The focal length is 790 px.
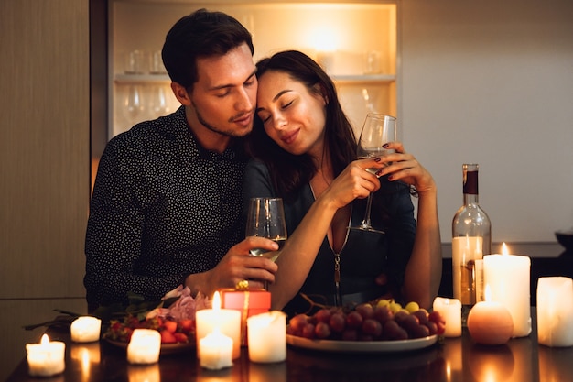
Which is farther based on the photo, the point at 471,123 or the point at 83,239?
the point at 471,123

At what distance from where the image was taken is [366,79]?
3.60m

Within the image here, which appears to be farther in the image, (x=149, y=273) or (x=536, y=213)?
(x=536, y=213)

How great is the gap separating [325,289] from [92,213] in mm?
652

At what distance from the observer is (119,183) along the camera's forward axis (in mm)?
2059

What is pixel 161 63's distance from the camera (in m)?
3.54

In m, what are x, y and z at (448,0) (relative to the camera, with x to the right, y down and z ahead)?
(0.76, -0.90, 3.73)

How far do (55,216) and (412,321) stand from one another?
2.13 m

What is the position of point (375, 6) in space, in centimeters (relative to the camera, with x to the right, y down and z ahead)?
(41, -85, 364)

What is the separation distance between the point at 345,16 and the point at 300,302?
2.14 metres

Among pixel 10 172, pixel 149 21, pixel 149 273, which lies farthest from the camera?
pixel 149 21

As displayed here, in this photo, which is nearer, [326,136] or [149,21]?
[326,136]

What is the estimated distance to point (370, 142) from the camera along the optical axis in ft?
5.24

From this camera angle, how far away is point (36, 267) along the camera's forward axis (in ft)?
10.1

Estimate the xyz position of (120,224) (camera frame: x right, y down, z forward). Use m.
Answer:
(-0.43, 0.09, 2.04)

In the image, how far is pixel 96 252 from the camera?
204cm

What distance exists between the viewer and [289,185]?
205cm

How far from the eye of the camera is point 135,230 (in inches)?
80.4

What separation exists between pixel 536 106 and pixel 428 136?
0.55m

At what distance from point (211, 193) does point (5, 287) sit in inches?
54.1

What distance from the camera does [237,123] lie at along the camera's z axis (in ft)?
6.52

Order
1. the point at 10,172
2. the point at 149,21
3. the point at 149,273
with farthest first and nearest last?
1. the point at 149,21
2. the point at 10,172
3. the point at 149,273

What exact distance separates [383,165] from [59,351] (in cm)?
78
